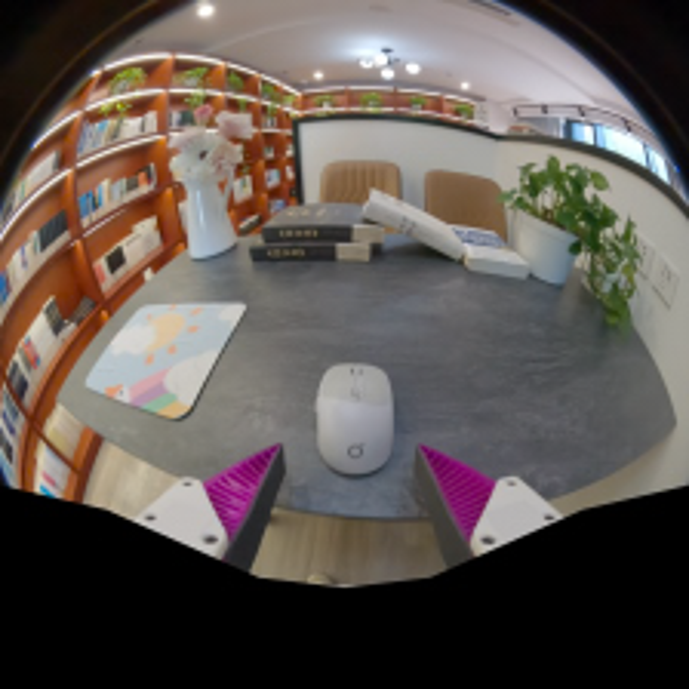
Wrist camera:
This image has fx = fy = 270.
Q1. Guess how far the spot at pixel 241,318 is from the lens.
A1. Approx. 14.0in

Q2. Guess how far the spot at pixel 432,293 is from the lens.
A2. Approx. 15.5in

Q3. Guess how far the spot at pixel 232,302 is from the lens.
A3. Approx. 15.3in

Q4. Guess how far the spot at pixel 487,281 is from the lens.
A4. Approx. 16.9in

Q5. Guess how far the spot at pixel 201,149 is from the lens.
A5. Approx. 14.6in

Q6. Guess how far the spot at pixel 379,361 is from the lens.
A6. Approx. 11.4in

